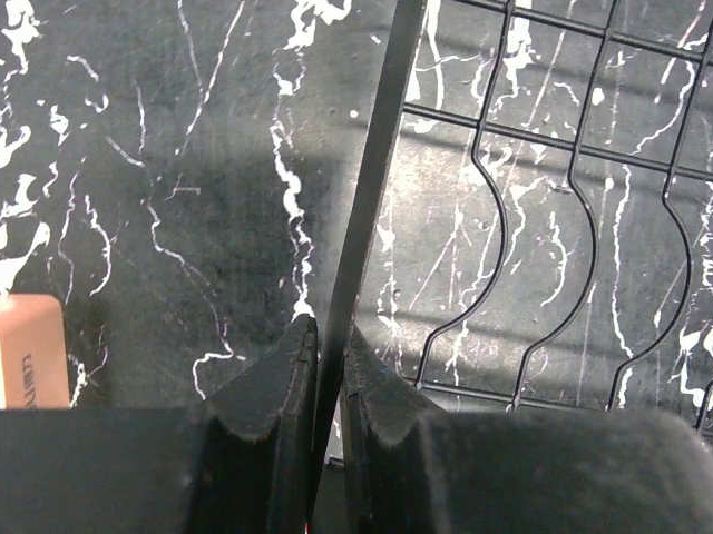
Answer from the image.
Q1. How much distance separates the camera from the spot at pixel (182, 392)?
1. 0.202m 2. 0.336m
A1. 1

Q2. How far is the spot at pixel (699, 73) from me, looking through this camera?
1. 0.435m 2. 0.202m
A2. 2

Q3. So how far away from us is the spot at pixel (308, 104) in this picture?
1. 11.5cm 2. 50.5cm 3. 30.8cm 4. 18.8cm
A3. 4

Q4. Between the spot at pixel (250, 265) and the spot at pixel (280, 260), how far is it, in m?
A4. 0.012m

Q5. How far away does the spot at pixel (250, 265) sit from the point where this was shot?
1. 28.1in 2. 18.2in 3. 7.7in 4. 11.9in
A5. 3

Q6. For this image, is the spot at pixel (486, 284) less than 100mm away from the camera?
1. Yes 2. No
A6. 2

